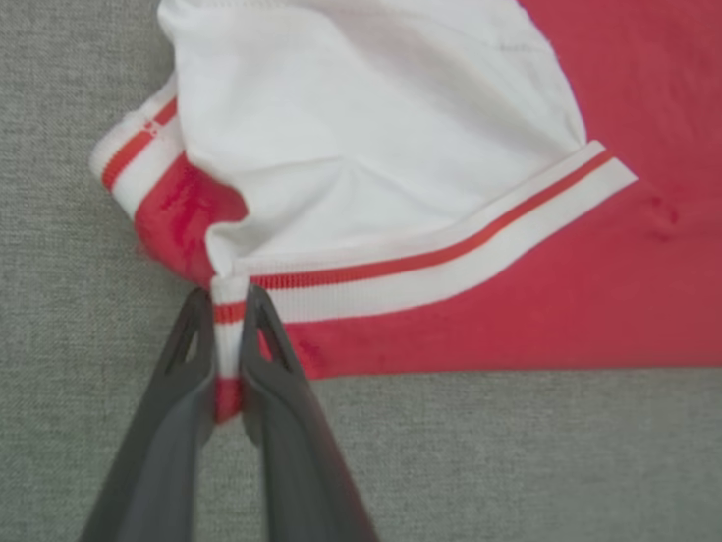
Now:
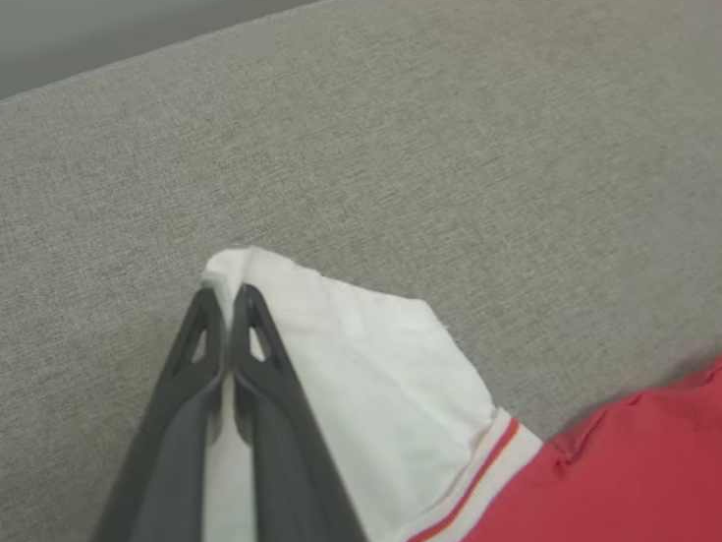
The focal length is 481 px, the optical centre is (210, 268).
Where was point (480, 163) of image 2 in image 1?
out of view
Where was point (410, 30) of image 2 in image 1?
out of view
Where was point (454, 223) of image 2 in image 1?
out of view
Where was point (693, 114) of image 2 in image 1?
out of view
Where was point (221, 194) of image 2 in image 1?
out of view
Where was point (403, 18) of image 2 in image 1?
out of view
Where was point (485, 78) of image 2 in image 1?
out of view
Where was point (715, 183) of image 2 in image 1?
out of view
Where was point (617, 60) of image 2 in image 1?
out of view
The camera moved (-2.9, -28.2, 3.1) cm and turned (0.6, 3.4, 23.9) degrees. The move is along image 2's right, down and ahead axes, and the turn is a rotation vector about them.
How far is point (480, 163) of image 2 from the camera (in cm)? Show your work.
Match in image 1: out of view, so can't triangulate
Depth: about 21.6 cm
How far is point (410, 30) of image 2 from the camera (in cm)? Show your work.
Match in image 1: out of view, so can't triangulate
Depth: about 25.3 cm
